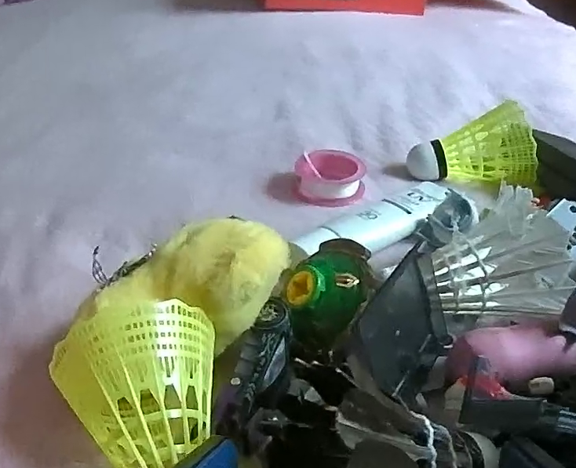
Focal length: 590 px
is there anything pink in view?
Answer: Yes, there is.
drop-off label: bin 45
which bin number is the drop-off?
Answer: Bin 45
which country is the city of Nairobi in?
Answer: Nairobi is in Kenya.
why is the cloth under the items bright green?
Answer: It isn't green, the cloth is a pale pinkish-lavender color.
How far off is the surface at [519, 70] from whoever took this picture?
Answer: That's 60.9 centimeters.
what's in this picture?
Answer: A jumble of small items on a pale cloth, including shuttlecocks, a fuzzy yellow object, a pink spool and various dark pieces.
